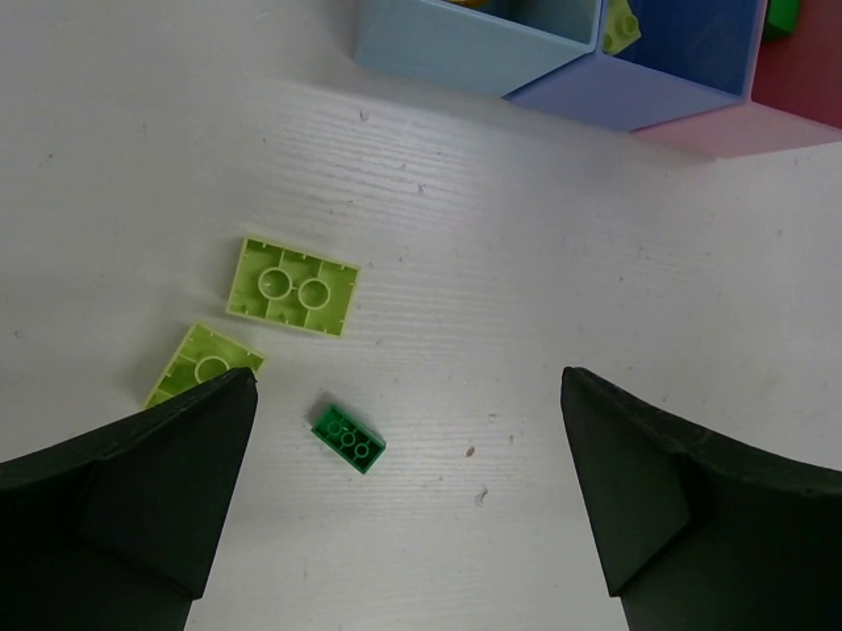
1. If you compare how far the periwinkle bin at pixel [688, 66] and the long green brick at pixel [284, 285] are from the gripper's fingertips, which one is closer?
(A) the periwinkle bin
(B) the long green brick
B
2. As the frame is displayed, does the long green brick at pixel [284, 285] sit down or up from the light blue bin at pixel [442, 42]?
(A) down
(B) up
A
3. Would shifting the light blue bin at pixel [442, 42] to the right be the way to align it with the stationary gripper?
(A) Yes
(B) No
B
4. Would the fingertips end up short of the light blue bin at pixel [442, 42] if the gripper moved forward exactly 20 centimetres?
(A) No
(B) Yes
A
